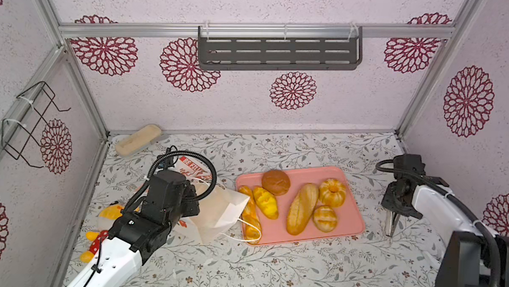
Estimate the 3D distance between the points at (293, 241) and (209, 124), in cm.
57.2
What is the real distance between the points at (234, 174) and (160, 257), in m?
0.369
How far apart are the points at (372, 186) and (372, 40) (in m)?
0.477
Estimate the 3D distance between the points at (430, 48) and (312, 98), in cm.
40.0
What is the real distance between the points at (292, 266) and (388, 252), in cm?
28.9
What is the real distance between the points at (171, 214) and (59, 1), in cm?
72.7
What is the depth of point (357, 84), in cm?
112.7
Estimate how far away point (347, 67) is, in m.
0.949
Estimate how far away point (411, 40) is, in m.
1.002
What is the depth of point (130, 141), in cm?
115.8
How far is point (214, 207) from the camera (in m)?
0.955
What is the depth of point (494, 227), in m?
0.843
